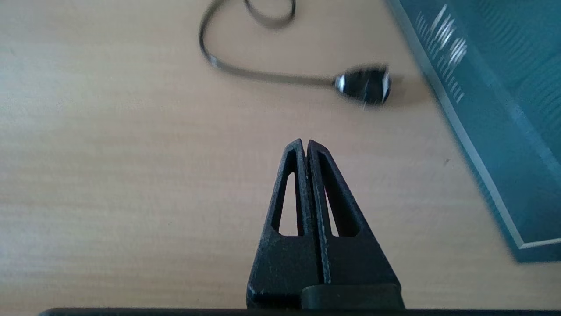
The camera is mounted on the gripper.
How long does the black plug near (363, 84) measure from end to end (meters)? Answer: approximately 0.044 m
